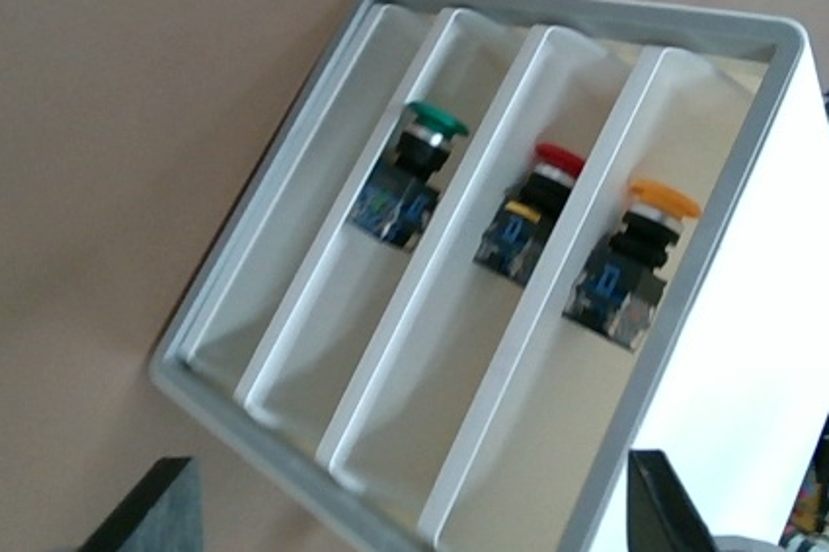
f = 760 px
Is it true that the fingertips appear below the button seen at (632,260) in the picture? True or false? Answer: true
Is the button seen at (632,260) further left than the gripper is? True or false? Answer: false
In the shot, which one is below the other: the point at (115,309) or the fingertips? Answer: the fingertips
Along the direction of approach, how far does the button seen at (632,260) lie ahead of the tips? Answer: 0.197 m
